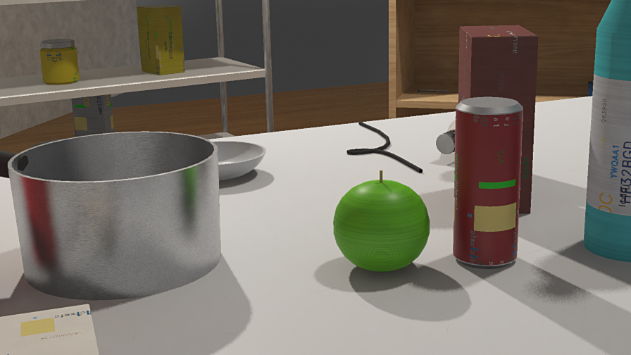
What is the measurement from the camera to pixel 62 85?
6.445 ft

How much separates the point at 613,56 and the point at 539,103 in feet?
2.265

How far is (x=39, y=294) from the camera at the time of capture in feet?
2.234

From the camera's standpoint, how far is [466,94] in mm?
842

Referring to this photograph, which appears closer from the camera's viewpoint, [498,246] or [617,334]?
[617,334]

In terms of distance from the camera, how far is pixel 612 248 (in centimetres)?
72.0

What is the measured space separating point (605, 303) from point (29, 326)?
403mm

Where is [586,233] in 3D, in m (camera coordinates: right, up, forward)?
(0.233, -0.048, 0.745)

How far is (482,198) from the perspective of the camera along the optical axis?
690 millimetres

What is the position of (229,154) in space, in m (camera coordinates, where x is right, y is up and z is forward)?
(-0.103, 0.028, 1.047)

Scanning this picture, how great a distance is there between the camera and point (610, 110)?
2.286ft

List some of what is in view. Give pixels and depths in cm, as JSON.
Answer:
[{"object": "pot", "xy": [117, 216], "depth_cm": 64.9}, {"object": "can", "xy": [486, 181], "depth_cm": 68.5}]

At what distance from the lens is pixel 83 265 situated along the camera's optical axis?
2.165ft

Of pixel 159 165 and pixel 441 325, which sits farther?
pixel 159 165

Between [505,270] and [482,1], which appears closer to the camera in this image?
[505,270]

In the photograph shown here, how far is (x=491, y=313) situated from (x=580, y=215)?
0.250 meters

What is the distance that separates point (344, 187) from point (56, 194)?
37.6 cm

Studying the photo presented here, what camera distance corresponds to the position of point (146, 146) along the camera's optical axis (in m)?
0.803
